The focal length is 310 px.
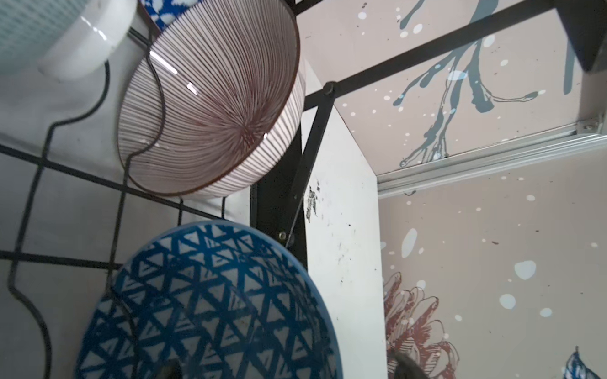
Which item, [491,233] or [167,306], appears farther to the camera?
[491,233]

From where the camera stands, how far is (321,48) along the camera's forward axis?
519 millimetres

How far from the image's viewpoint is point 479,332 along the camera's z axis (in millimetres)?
538

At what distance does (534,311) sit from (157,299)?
59.1cm

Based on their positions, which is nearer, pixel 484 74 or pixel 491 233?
pixel 484 74

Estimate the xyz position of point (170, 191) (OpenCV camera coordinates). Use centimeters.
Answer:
(-6.5, 0.1, 14.7)

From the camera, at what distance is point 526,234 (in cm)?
57.4

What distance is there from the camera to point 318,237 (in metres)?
0.39

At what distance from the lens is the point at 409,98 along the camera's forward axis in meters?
0.59

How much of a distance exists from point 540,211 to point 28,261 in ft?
2.33

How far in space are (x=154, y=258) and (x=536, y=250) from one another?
63.3 cm

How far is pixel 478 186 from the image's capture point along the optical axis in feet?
2.17

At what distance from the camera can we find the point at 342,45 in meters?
0.52

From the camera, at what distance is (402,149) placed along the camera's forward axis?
694 millimetres

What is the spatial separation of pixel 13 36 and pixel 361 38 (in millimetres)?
499

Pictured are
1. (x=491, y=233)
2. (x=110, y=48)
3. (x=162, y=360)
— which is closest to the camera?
(x=110, y=48)

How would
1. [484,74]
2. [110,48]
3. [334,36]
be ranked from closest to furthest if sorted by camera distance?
[110,48]
[334,36]
[484,74]

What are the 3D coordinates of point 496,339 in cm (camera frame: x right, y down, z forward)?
(32.0, 23.5, 52.2)

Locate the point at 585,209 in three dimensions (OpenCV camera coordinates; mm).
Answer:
(480, 33, 547)

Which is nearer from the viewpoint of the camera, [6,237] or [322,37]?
[6,237]

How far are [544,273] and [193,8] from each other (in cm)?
63.0

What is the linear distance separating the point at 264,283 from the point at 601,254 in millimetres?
606

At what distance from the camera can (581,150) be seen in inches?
23.30
